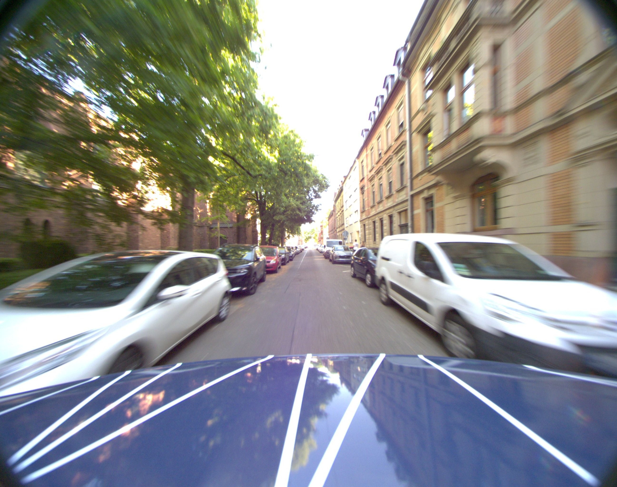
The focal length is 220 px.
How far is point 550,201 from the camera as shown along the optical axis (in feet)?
18.4

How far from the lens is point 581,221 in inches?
196

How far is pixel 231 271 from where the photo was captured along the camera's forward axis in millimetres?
6420

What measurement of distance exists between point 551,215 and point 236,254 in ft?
30.1

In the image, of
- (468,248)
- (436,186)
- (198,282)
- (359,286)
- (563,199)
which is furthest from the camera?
(436,186)

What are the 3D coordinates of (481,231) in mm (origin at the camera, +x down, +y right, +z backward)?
(-526, 6489, -8190)

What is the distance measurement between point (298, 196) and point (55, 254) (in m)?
21.3

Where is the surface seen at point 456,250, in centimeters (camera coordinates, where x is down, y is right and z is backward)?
(8, 245, -362)

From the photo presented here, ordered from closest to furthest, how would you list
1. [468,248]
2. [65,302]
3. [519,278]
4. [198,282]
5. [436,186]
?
[65,302] < [519,278] < [468,248] < [198,282] < [436,186]

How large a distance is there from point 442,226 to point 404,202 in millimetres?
4178

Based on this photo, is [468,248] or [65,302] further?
[468,248]

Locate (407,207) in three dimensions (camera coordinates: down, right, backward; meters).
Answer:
(-2.43, 6.22, -13.80)

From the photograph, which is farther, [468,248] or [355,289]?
[355,289]

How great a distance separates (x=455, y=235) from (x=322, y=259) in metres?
14.7

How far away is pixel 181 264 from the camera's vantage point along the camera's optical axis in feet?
11.7

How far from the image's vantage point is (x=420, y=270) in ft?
13.0

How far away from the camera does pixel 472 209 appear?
8.49m

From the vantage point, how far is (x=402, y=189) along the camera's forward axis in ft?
47.1

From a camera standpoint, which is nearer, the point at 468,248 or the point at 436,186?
the point at 468,248

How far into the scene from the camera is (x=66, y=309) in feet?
8.22

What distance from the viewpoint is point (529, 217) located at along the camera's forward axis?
20.0ft

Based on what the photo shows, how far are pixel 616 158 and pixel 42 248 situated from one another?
733 inches

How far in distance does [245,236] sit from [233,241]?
7.74 ft
